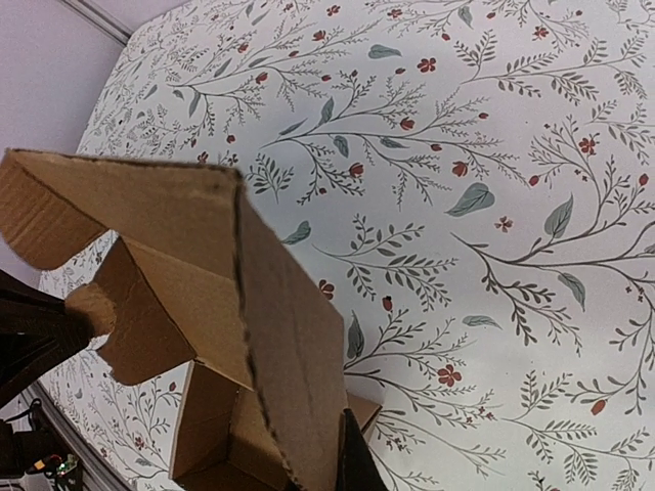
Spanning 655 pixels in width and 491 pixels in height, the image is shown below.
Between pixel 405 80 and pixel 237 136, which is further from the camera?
pixel 237 136

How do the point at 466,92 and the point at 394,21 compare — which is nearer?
the point at 466,92

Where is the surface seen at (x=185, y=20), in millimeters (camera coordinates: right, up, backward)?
(-234, 364, -458)

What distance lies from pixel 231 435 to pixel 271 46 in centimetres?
38.0

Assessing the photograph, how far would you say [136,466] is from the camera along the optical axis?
0.289m

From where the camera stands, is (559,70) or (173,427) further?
(173,427)

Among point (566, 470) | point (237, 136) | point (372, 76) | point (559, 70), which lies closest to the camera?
point (566, 470)

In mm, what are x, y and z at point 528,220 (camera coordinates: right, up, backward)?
(128, 15, -199)

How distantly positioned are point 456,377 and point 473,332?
30mm

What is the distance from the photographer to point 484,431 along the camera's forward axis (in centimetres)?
18.0

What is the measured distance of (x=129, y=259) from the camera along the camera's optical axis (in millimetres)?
138

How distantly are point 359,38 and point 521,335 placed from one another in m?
0.286

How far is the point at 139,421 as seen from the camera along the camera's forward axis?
30.0cm

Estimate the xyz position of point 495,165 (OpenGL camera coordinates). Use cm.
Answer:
(11.4, 5.3, -21.6)

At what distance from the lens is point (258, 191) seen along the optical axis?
29.5 centimetres

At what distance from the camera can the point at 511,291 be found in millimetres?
195

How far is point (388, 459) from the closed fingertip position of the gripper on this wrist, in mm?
145

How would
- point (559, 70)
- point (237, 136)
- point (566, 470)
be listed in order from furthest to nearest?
point (237, 136) → point (559, 70) → point (566, 470)

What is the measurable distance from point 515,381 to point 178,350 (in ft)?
0.643

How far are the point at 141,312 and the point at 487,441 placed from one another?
21.0cm

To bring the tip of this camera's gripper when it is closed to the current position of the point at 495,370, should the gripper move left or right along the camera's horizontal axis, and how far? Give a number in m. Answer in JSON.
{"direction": "right", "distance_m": 0.101}

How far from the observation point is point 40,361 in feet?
0.389

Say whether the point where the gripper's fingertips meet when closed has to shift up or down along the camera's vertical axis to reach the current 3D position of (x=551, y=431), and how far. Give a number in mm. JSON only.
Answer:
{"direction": "down", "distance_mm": 62}

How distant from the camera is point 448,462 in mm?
183

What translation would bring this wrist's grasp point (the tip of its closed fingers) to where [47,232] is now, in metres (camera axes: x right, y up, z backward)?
(-0.110, 0.057, -0.012)

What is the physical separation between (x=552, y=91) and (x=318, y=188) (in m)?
0.198

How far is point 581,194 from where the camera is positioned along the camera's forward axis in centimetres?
18.6
